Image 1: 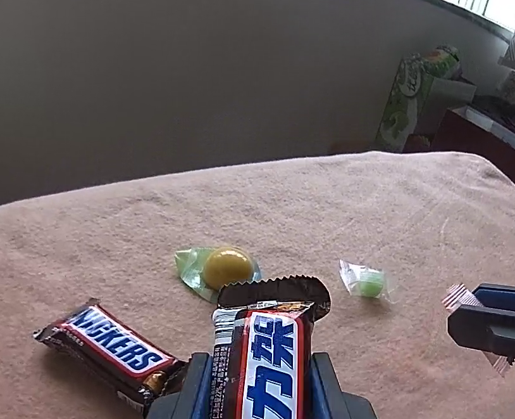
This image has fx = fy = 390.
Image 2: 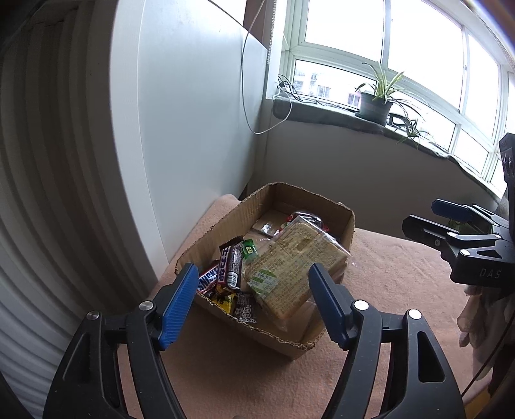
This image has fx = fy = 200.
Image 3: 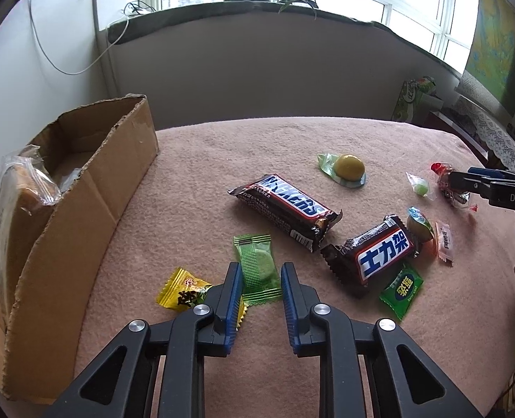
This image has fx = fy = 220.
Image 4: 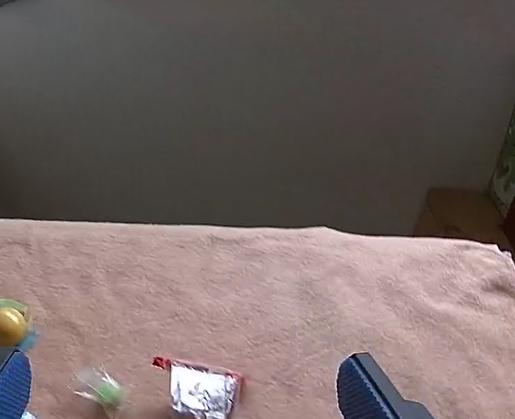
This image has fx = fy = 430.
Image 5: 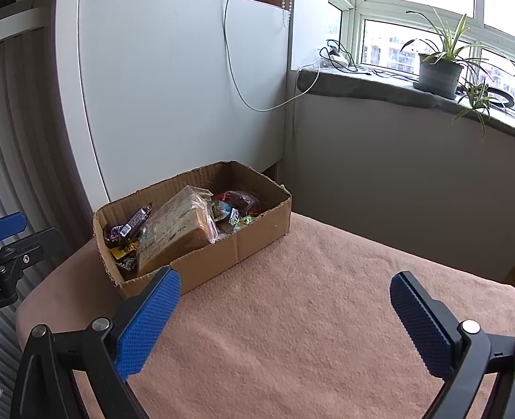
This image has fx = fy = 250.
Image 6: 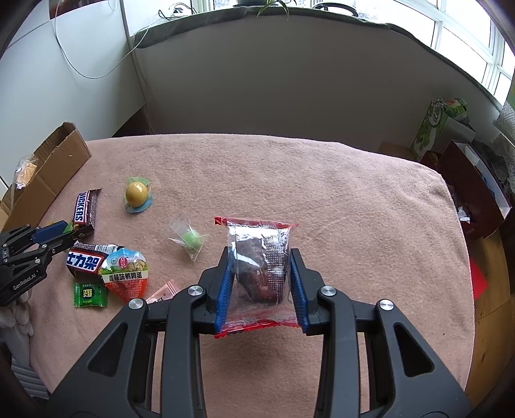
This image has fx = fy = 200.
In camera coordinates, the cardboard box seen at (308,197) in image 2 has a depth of 13.9 inches.
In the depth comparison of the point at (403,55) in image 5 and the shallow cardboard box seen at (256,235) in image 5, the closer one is the shallow cardboard box seen at (256,235) in image 5.
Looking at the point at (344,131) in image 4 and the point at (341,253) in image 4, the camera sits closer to the point at (341,253) in image 4.
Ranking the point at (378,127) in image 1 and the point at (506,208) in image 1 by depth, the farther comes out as the point at (378,127) in image 1.
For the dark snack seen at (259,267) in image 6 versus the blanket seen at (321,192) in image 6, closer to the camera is the dark snack.
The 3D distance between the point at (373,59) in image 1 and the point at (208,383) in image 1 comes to 35.0 inches.
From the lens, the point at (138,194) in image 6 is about 6.8 inches away.
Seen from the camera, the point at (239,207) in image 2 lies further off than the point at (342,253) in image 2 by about 3.7 inches.
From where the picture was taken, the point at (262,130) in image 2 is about 28.4 inches away.
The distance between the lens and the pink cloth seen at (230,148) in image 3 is 8.1 inches.
